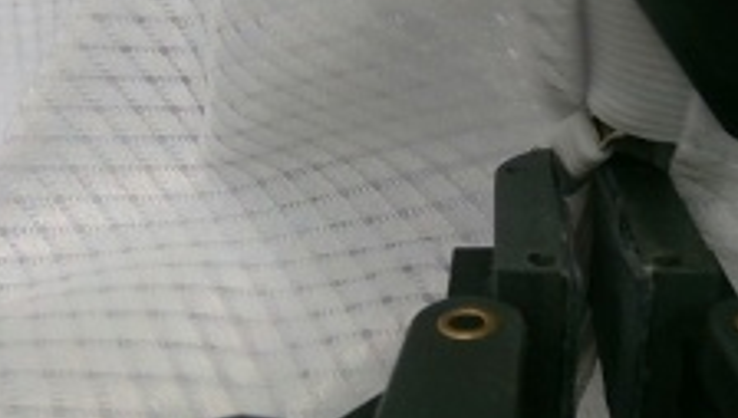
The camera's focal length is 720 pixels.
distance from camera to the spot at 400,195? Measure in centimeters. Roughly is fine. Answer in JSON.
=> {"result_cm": 12}
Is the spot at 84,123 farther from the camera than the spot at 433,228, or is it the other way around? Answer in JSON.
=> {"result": "spot at 84,123"}
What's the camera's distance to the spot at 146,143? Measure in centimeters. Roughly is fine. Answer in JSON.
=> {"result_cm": 17}
